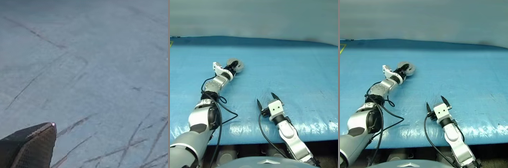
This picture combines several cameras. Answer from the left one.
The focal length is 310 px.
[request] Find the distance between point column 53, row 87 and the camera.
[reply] about 168 mm
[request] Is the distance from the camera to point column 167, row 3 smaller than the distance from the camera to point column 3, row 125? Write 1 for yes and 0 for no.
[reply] 0
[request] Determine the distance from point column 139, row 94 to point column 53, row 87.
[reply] about 48 mm
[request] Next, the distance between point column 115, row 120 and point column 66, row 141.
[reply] about 28 mm
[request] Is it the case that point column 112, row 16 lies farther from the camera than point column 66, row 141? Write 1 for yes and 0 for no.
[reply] 1
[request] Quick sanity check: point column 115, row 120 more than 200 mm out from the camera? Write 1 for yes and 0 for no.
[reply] 0
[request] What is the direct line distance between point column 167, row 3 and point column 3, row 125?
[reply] about 207 mm
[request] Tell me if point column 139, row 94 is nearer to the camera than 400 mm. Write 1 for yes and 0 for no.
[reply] 1
